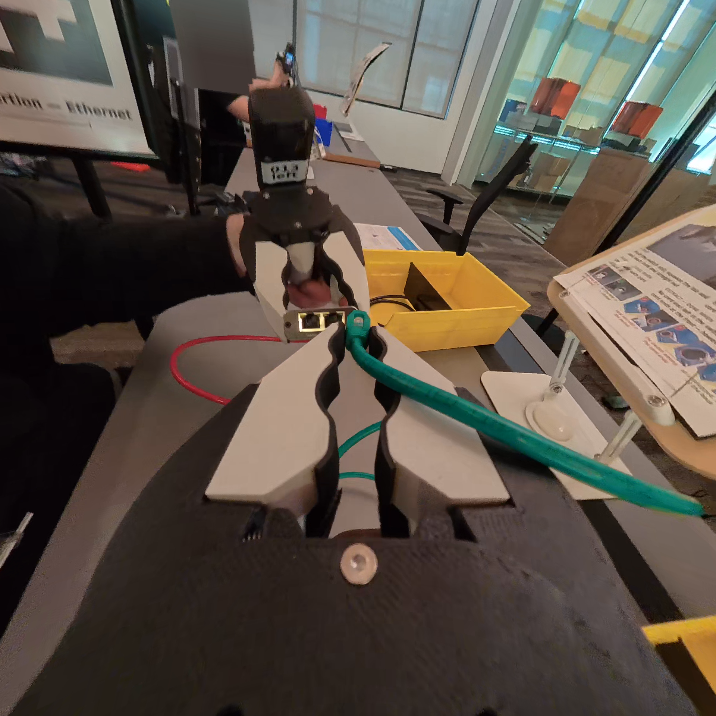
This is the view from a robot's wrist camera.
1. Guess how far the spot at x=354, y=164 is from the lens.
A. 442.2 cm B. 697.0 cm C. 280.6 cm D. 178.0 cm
D.
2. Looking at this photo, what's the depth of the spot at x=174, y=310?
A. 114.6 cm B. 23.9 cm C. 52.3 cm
C.
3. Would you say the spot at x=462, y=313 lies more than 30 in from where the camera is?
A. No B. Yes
A.
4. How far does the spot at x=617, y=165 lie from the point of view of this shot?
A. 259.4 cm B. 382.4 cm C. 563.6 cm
A.
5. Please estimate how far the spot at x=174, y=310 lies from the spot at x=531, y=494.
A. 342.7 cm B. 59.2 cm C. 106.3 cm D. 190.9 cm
B.
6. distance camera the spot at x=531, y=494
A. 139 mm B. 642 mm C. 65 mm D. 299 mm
C.
